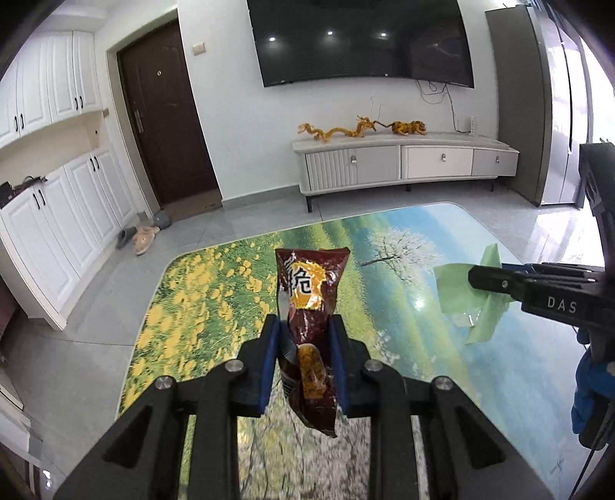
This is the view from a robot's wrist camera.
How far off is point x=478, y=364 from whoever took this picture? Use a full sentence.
Measured from the camera, point x=478, y=364 is 16.8 cm away.

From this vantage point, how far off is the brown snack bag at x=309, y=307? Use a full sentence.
The distance from the camera to the brown snack bag at x=309, y=307 is 11.3 cm.

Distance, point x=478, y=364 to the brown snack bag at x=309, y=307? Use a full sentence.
The vector from point x=478, y=364 to the brown snack bag at x=309, y=307 has a length of 19.5 cm.

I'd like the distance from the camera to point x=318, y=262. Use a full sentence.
Point x=318, y=262 sits 13.1 cm from the camera.

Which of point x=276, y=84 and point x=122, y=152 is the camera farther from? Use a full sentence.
Between point x=276, y=84 and point x=122, y=152, the one lying at greater depth is point x=122, y=152.

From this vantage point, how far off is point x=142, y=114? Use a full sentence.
The z-distance from the camera to point x=142, y=114 is 163.4 cm.

